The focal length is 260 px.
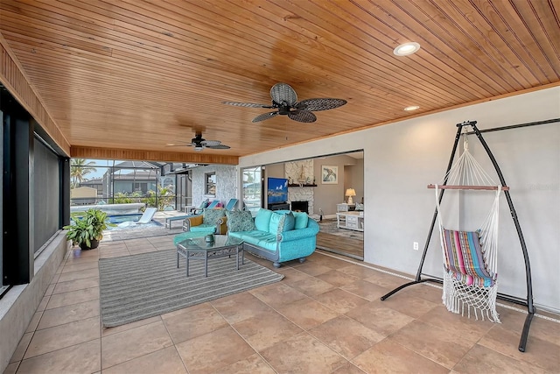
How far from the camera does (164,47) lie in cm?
202

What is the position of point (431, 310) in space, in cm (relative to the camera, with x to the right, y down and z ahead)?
(164, 134, 286)

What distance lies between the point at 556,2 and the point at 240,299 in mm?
3565

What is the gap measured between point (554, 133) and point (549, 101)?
0.35 m

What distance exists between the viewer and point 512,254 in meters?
3.06

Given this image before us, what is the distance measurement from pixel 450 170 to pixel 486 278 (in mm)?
1362

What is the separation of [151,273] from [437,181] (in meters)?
4.37

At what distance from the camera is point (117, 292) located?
3299 mm

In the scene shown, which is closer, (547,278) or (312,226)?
(547,278)

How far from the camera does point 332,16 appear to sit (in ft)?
5.48

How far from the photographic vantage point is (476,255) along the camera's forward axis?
2.92 meters

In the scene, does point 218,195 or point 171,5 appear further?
point 218,195

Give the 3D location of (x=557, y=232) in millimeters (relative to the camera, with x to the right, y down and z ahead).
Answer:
(2908, 476, 2764)

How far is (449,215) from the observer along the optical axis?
11.7 ft

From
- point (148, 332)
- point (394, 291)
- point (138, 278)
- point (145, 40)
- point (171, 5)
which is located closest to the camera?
point (171, 5)

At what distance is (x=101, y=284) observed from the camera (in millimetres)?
3613

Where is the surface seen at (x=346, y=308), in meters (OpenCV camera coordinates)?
(0.72, 1.33, 2.89)

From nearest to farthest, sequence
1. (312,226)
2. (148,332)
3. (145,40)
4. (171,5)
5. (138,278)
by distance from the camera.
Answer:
(171,5) → (145,40) → (148,332) → (138,278) → (312,226)

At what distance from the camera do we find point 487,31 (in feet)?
6.05

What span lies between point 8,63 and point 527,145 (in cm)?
496

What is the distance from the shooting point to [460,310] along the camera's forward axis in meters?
2.88

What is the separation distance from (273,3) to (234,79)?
1.16m
